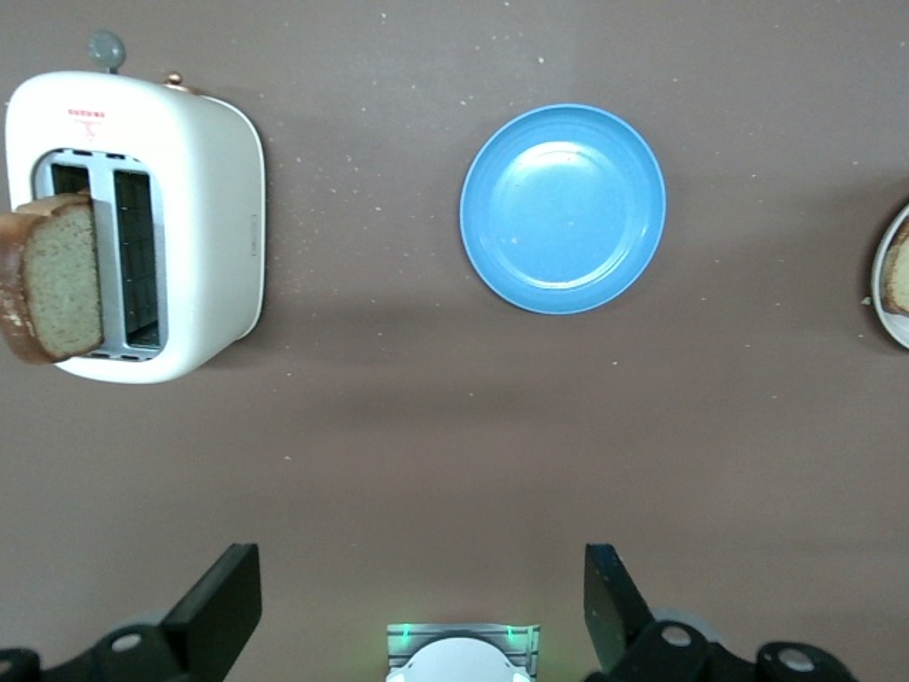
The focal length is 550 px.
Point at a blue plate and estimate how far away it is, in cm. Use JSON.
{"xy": [563, 198], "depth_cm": 54.0}
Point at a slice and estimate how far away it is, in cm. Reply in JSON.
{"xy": [49, 255], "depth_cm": 34.3}
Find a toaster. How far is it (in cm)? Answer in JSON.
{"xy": [168, 159], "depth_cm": 37.3}
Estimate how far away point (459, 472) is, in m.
0.634
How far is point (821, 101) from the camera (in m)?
0.529
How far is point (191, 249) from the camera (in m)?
0.394
